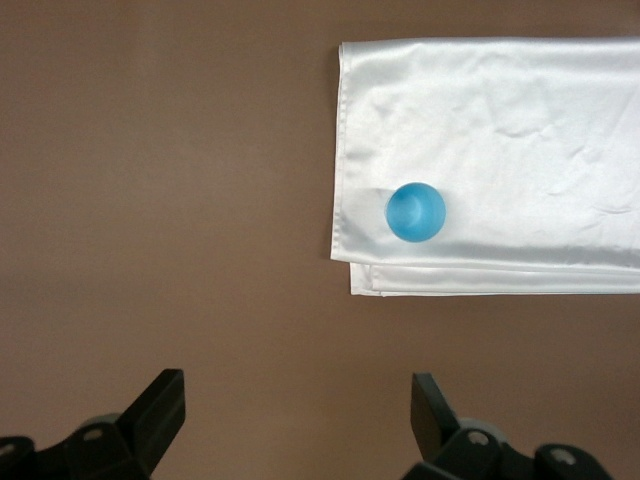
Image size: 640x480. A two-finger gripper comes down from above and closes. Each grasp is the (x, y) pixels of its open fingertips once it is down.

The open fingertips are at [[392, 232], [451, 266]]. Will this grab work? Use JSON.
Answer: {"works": false, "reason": "finger_hits_object"}

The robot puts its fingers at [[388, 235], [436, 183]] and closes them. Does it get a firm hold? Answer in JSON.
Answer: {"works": true}

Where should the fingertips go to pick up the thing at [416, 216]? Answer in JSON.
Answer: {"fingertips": [[408, 247], [420, 177]]}

